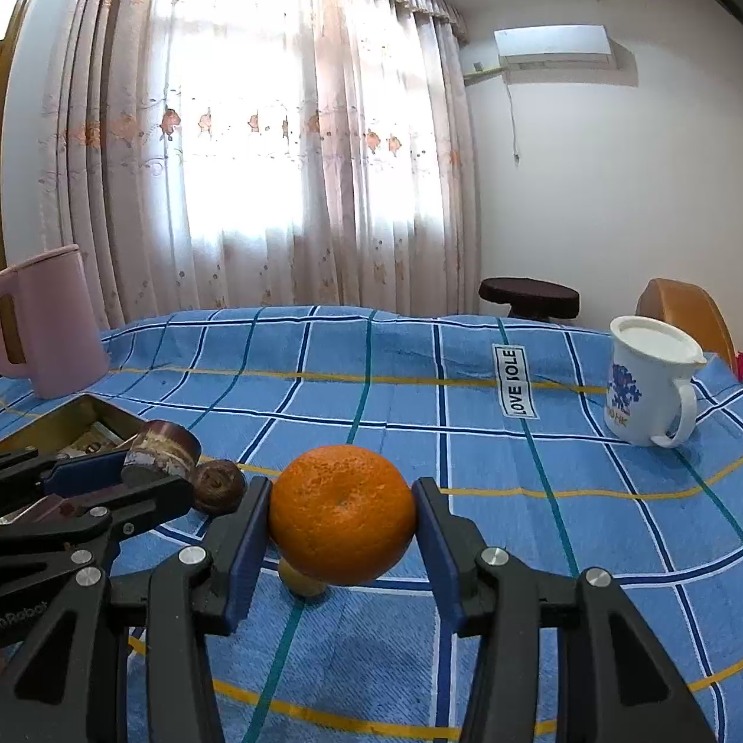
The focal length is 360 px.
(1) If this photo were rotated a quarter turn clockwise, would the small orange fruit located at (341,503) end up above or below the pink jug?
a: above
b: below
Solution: b: below
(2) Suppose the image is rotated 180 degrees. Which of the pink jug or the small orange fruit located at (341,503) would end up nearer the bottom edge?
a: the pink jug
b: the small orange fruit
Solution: a: the pink jug
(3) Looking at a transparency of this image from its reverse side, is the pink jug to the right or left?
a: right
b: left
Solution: a: right
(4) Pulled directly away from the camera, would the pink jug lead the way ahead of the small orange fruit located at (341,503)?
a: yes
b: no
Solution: a: yes
